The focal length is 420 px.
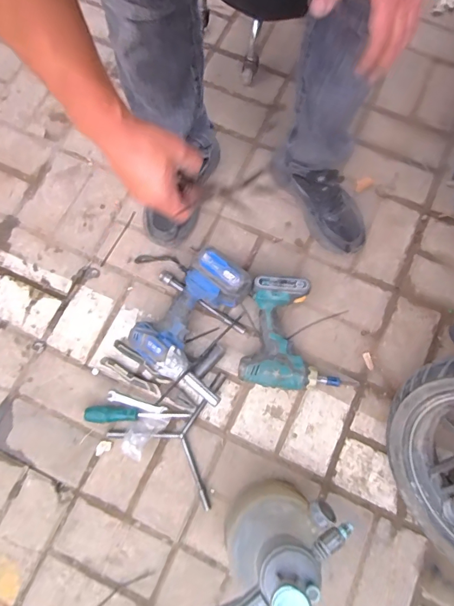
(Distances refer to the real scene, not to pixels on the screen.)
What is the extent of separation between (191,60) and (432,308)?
626 mm

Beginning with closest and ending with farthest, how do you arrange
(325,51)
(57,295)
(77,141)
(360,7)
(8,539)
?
(360,7) < (325,51) < (8,539) < (57,295) < (77,141)

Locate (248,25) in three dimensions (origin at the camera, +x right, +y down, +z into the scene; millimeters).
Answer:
(52, -669, 1011)

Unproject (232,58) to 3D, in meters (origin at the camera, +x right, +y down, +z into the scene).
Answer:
(0.013, -0.570, 0.980)

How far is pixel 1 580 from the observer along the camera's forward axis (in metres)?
0.703

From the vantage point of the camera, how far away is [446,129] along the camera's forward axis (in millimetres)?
940

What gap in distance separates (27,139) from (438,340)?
3.185 ft

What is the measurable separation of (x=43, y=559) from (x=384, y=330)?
0.738m

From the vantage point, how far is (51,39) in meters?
0.331

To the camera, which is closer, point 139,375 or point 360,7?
point 360,7

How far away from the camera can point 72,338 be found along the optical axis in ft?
2.690

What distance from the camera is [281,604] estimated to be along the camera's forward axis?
0.416 m

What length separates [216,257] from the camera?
2.561 ft

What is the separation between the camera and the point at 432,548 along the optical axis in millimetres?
717

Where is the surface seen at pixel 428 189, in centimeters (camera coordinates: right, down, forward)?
(43.3, -24.2, 90.0)

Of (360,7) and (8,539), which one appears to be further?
(8,539)

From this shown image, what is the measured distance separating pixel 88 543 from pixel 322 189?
761 millimetres

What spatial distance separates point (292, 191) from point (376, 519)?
0.645m

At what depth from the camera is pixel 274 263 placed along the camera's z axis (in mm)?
866

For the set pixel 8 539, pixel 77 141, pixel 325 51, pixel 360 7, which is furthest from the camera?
pixel 77 141

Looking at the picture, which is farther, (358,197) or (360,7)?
(358,197)

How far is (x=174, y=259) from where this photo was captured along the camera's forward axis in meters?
0.860

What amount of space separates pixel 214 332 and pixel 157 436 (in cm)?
21.8
